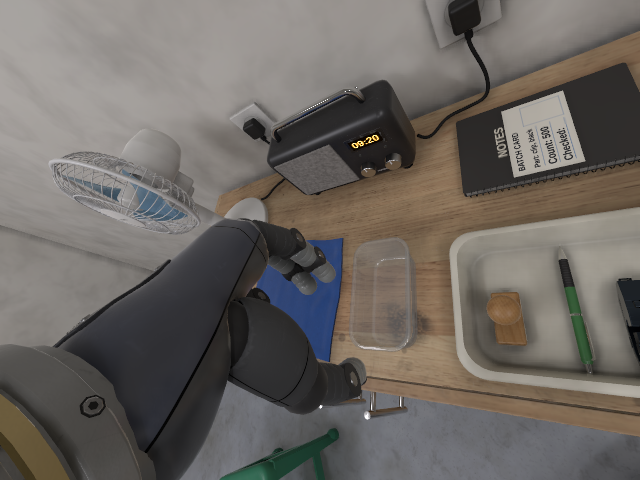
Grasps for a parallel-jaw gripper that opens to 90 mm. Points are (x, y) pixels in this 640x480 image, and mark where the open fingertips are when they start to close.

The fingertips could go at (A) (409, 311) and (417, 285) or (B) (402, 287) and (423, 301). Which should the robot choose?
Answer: B

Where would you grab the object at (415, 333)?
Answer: [[403, 300], [424, 301]]

